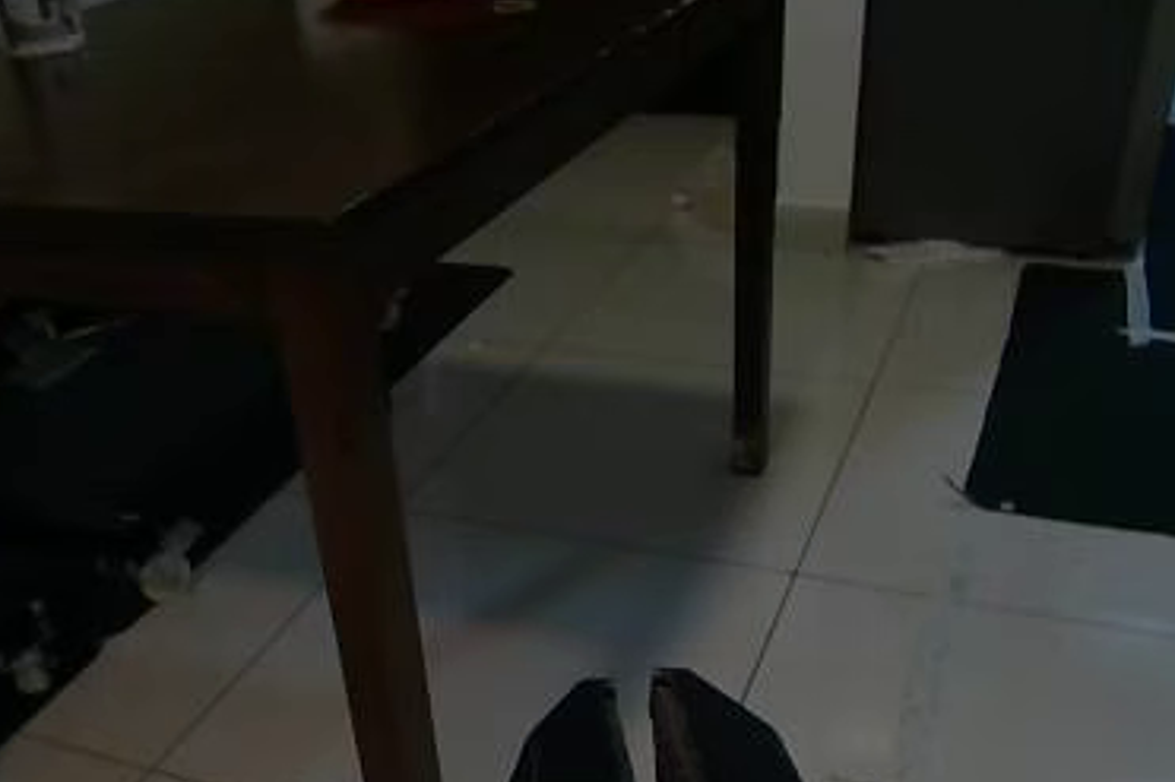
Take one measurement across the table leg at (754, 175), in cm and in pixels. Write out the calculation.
Actual size ≈ 59.0 cm
Edges: (744, 473), (761, 5)
Size in pixels = √((761 - 744)² + (473 - 5)²) = 468 px
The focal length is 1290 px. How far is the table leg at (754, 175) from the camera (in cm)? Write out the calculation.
Depth = focal length × actual size / size in pixels = 1290 × 59.0 / 468 = 162.6 cm
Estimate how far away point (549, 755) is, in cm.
9.3
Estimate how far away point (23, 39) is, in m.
1.173
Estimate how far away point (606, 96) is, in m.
0.985
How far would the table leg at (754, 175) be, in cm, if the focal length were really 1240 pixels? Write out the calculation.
Depth = focal length × actual size / size in pixels = 1240 × 59.0 / 468 = 156.3 cm
